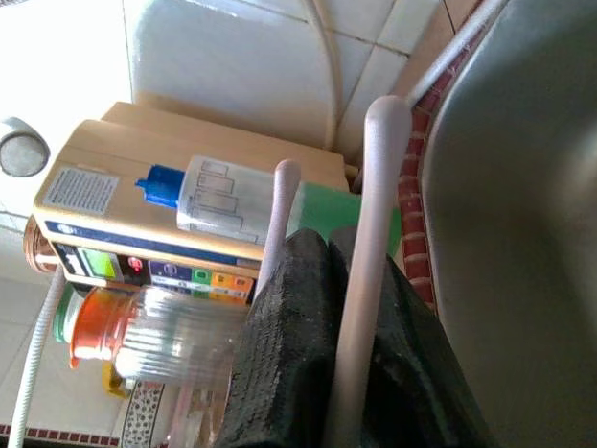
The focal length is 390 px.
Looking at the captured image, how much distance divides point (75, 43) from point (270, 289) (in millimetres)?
435

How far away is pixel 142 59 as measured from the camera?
39.3 cm

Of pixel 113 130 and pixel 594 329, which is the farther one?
pixel 113 130

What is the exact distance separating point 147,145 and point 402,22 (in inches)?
10.07

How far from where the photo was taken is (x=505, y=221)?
305 millimetres

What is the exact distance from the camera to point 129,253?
1.131ft

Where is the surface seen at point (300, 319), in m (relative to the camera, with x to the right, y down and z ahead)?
(0.000, 0.015, 0.060)

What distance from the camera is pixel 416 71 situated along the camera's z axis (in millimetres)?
335

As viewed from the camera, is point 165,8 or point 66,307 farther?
point 66,307

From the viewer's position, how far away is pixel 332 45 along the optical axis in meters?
0.355

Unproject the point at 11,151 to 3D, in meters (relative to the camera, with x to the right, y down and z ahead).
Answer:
(-0.371, -0.094, 0.492)

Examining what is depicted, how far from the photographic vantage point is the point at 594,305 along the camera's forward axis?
27.2 cm

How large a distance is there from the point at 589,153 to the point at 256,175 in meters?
0.260

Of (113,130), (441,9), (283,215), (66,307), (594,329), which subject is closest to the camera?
(283,215)

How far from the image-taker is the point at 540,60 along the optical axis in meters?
0.256

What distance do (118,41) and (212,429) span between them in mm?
408

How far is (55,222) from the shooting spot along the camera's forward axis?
1.022 ft

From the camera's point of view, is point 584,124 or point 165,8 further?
point 165,8

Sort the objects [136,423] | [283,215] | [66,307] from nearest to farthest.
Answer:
[283,215], [136,423], [66,307]

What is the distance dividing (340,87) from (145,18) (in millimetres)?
198

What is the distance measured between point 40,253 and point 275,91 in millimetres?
337

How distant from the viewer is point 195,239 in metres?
0.319

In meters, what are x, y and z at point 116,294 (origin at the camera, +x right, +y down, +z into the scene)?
(-0.183, 0.070, 0.386)
